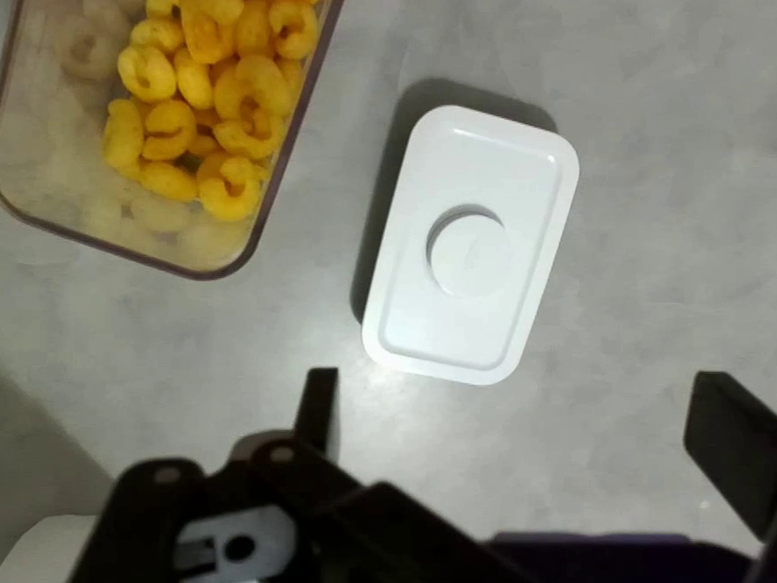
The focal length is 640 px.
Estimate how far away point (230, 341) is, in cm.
42.0
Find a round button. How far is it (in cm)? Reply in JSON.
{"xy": [470, 249], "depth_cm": 38.6}
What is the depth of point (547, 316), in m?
0.440
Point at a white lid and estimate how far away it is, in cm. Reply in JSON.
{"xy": [486, 187], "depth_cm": 38.2}
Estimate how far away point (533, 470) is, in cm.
47.5
